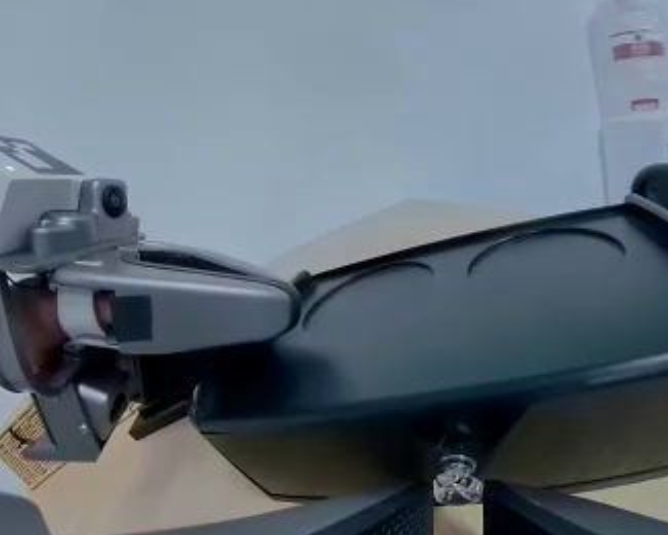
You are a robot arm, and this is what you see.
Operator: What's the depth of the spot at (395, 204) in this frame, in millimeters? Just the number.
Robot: 894
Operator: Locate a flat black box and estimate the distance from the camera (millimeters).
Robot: (504, 334), 91 mm
